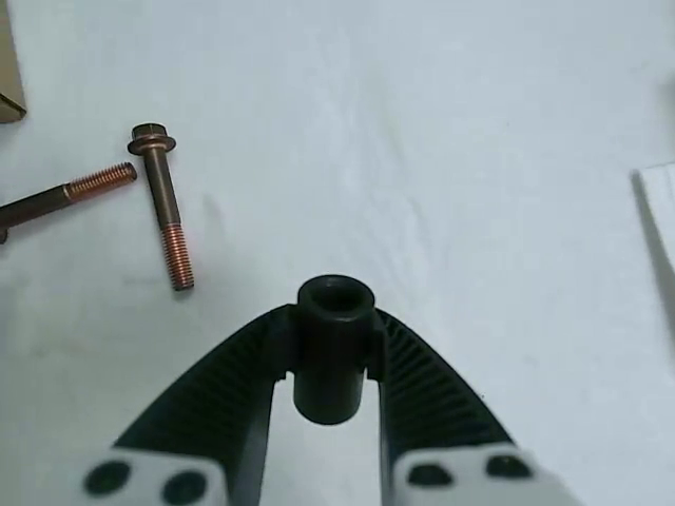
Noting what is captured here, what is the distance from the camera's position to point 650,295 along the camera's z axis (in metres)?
0.198

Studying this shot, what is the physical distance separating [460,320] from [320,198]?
7.9 cm

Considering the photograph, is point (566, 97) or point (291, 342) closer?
point (291, 342)

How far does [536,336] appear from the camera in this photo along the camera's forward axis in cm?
19.8

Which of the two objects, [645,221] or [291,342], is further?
[645,221]

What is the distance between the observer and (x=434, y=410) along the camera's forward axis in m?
0.093

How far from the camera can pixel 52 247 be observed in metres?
0.211

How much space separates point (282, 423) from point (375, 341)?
0.312 feet

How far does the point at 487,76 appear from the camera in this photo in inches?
8.26

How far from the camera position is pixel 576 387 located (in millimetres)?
196

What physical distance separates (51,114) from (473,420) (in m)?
0.220

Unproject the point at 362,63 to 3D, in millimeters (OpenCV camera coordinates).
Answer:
(13, -81, 213)

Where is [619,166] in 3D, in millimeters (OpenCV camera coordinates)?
(122, -34, 204)

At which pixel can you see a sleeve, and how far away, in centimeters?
(336, 299), 13.1 centimeters

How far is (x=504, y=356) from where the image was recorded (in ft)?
0.648

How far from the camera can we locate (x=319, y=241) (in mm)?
205

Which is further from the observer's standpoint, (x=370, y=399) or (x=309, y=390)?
(x=370, y=399)

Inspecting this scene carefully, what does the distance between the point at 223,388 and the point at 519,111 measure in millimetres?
174
